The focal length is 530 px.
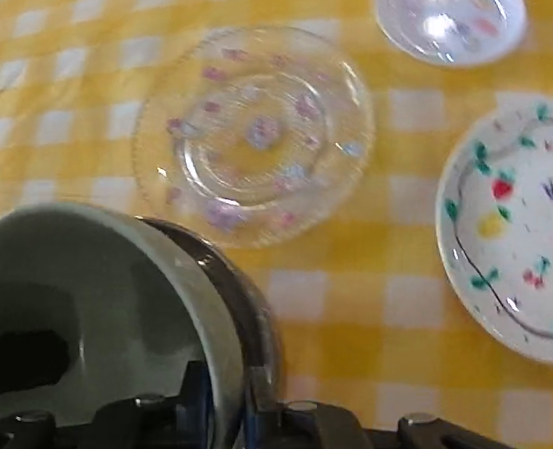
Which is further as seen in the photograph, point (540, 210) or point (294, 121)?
point (294, 121)

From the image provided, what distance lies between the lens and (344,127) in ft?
1.02

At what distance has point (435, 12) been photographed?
1.062 feet

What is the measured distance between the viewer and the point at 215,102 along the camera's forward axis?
0.34 m

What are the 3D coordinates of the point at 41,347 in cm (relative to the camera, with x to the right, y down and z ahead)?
(-7.4, 3.9, 15.9)

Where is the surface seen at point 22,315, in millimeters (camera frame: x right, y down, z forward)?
(-80, 28, 157)

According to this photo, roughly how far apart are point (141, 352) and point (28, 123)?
284mm

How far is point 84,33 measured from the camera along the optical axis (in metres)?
0.40

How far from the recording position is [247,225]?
1.003ft

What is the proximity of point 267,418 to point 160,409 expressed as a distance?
0.067 ft

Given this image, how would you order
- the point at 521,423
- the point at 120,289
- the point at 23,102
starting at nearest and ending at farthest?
the point at 120,289 < the point at 521,423 < the point at 23,102

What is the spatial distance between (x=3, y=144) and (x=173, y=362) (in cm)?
29.8

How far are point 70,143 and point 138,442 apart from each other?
0.32 meters

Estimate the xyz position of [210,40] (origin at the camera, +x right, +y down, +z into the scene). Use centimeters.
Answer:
(-4.3, -12.7, 35.9)

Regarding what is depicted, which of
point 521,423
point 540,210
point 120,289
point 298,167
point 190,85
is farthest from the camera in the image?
point 190,85

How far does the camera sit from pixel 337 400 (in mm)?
270

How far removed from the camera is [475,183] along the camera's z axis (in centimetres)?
28.0

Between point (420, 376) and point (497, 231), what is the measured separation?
85 millimetres

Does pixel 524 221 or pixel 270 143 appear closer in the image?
pixel 524 221

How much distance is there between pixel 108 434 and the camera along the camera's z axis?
0.268 feet

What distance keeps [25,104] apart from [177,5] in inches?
5.56

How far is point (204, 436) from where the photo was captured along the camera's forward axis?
9.5 cm

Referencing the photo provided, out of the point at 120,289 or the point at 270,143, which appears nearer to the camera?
the point at 120,289
